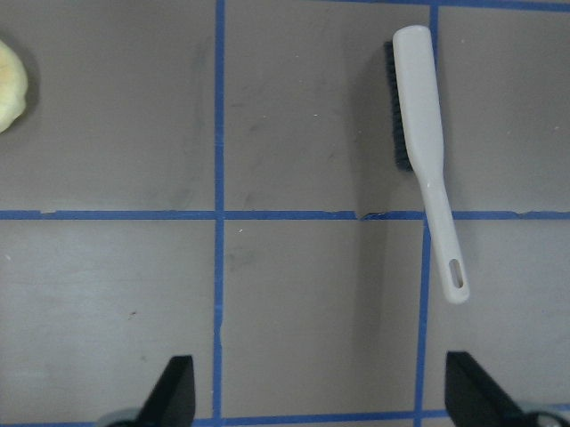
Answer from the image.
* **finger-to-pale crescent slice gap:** 43 centimeters.
